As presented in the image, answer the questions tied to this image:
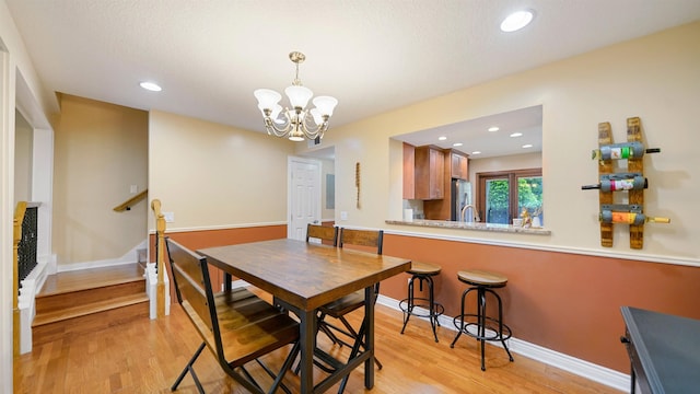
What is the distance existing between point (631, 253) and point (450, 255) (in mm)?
1297

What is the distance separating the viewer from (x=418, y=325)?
2.71 metres

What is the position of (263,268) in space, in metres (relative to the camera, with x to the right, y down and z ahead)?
(-0.53, 0.44, 1.59)

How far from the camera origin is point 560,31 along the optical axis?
66.8 inches

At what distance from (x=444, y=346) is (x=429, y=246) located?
96 centimetres

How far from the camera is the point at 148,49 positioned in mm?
1913

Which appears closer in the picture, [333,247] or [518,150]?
[333,247]

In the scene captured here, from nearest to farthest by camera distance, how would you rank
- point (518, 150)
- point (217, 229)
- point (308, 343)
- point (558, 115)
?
point (308, 343), point (558, 115), point (217, 229), point (518, 150)

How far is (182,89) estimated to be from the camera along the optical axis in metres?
2.58

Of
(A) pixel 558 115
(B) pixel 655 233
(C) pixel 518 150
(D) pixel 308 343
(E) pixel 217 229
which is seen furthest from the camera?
(C) pixel 518 150

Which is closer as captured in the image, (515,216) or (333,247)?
(333,247)

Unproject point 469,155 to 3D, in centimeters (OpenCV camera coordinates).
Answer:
(244, -83, 531)

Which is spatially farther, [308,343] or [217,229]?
[217,229]

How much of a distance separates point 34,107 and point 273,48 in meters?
2.52

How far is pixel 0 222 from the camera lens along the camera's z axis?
1502 mm

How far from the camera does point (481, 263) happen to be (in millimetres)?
2473

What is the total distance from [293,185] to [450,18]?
3.56m

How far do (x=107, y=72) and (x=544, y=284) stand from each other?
409 cm

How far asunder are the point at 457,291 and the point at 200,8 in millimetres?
3042

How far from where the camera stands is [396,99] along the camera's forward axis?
112 inches

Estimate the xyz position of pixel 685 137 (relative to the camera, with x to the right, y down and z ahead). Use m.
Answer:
(2.11, -0.38, 1.65)

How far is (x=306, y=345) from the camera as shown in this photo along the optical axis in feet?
4.29

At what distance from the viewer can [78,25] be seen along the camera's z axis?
5.46 feet
